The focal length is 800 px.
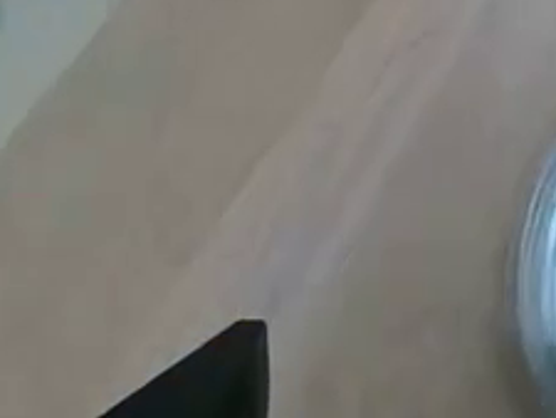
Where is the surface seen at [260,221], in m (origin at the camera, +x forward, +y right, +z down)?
(0.163, -0.003, 0.003)

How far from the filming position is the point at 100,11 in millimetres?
181

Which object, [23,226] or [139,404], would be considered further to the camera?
[23,226]

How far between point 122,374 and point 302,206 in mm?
48

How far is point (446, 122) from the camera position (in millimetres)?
166

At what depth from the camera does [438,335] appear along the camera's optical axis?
0.503ft

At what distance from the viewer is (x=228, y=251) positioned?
6.39 inches

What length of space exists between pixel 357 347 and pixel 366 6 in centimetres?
7.4

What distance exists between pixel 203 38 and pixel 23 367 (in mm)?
77

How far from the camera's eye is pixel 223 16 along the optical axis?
178mm

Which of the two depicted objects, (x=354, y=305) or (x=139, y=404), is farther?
(x=354, y=305)

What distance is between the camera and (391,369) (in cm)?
15.2

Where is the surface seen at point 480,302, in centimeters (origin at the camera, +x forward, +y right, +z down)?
(15.4, 4.0, 1.8)

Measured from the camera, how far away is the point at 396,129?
0.545 ft

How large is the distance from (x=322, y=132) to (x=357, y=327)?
41 millimetres

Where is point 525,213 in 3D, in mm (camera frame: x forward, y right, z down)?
(158, 50, 1)

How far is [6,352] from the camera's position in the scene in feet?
0.528

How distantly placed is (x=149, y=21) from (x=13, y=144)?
3.9cm

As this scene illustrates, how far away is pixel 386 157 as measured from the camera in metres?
0.165

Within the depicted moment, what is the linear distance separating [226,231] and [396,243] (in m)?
0.034

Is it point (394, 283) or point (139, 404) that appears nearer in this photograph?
point (139, 404)
